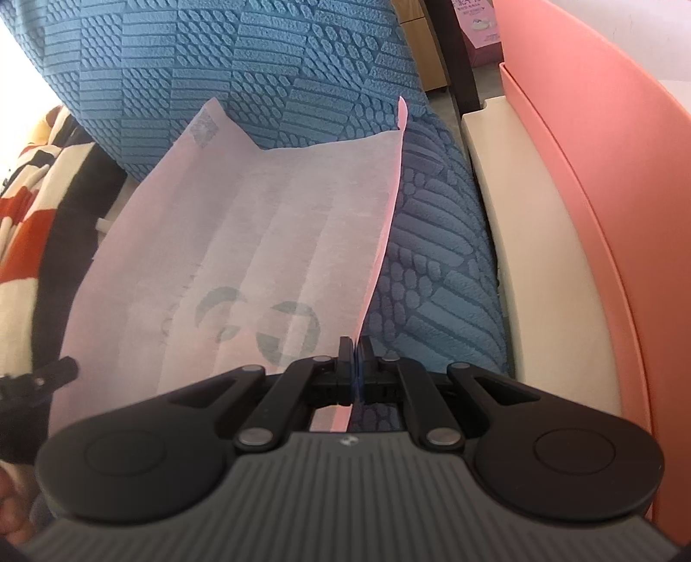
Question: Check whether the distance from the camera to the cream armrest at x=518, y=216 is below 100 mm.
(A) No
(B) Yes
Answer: (A)

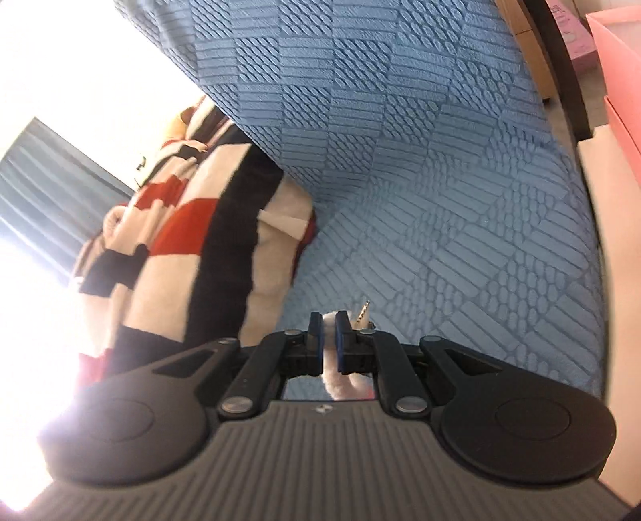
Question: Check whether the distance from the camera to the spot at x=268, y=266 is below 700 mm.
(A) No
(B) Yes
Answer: (B)

